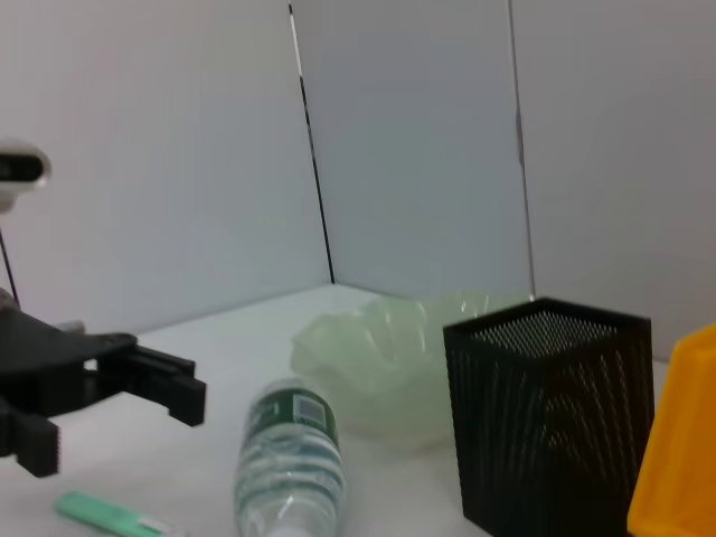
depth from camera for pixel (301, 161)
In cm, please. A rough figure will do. 94 centimeters
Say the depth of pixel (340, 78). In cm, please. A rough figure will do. 85 centimeters
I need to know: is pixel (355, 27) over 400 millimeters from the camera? yep
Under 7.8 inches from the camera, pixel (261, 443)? nope
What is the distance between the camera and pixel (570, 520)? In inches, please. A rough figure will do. 13 inches
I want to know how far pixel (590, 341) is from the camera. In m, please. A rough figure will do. 0.31 meters
